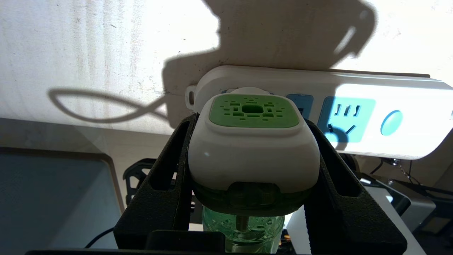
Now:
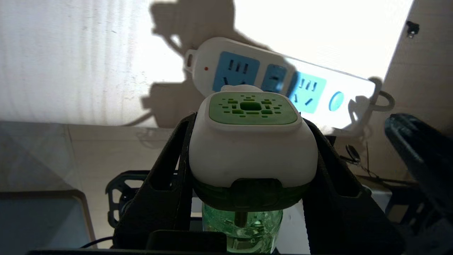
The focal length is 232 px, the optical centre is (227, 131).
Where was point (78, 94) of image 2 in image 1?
[77, 98]
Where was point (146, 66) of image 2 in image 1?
[154, 70]
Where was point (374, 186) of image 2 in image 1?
[414, 195]
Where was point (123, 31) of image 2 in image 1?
[124, 25]
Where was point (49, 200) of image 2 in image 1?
[80, 162]
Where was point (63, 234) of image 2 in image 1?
[93, 195]
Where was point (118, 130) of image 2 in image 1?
hidden
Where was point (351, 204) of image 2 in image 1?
on the gripper
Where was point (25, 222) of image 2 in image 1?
[60, 181]
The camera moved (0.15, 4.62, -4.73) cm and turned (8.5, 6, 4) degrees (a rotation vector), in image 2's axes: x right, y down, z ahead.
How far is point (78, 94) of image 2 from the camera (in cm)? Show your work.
In image 1: (77, 98)
Lens distortion: small
Corrected for the turn = (77, 98) rotated by (-8.5, -6, -4) degrees = (40, 144)
Shift in y = 144 − 94 = 50 px
Pixels from centre = 144 − 131 = 13 px
Depth = (focal length × move down − pixels from centre × move ahead) / shift = (232 × 4.62 − 13 × (-4.73)) / 50 = (1071.84 − (-61.49)) / 50 = 1133.33 / 50 = 22.7 cm
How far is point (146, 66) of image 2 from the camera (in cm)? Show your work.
In image 1: (154, 70)
Lens distortion: small
Corrected for the turn = (154, 70) rotated by (-8.5, -6, -4) degrees = (126, 110)
Shift in y = 110 − 66 = 44 px
Pixels from centre = 110 − 131 = -21 px
Depth = (focal length × move down − pixels from centre × move ahead) / shift = (232 × 4.62 − (-21) × (-4.73)) / 44 = (1071.84 − 99.33) / 44 = 972.51 / 44 = 22.1 cm
